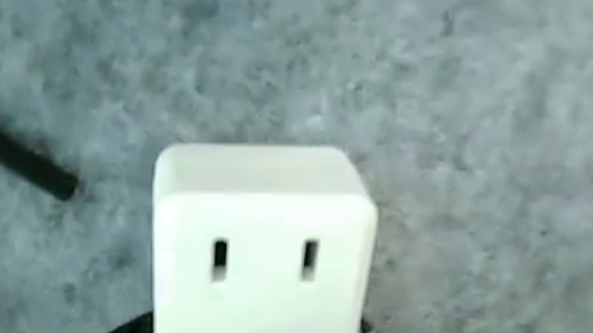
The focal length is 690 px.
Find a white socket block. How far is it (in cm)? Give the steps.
Pixel: (262, 228)
Edge pixels: (154, 304), (362, 304)
Size in pixels = 362 - 154 = 208 px
Actual size ~ 3.2 cm
Distance = focal length * actual size / size in pixels = 690 * 3.2 / 208 = 10.6 cm
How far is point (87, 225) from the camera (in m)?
0.113
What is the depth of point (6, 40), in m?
0.099
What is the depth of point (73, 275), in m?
0.117
